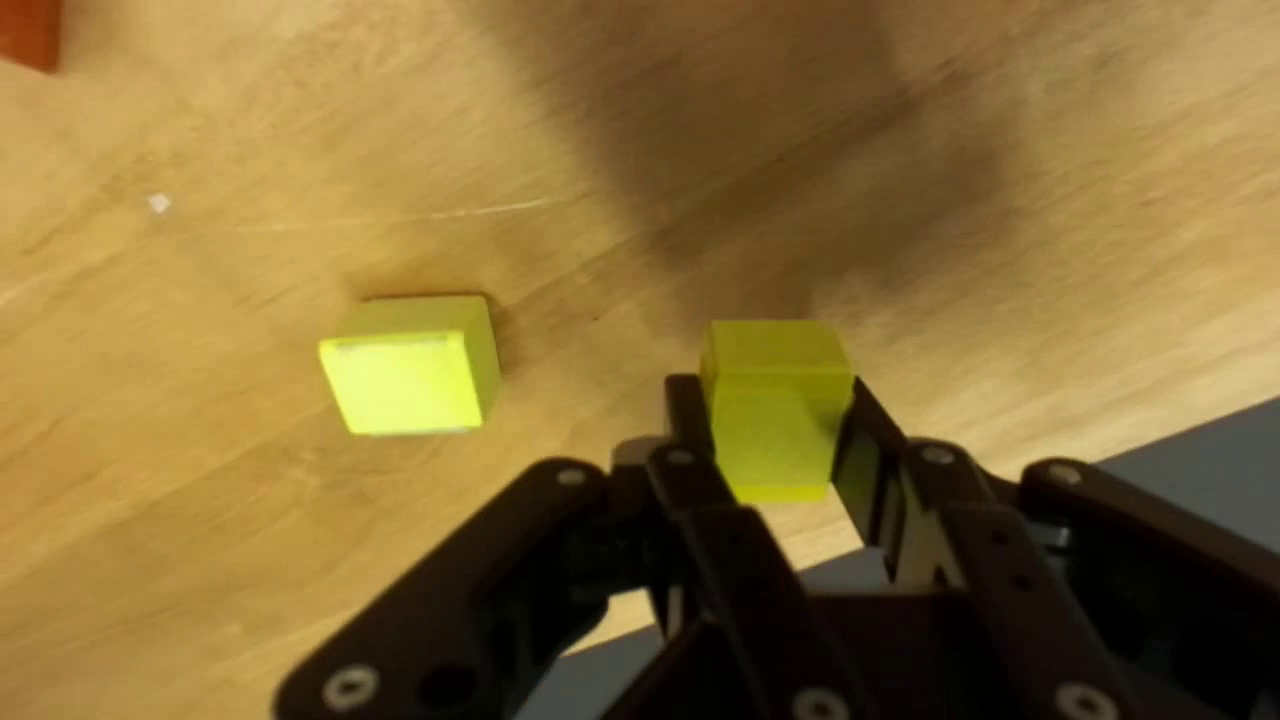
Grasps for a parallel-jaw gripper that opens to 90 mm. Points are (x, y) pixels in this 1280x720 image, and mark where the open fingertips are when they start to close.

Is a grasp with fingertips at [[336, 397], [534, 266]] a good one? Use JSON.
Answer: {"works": true}

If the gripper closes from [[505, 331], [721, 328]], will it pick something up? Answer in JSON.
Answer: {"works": false, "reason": "finger_hits_object"}

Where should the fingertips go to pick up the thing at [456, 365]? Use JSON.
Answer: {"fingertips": [[317, 342], [532, 333]]}

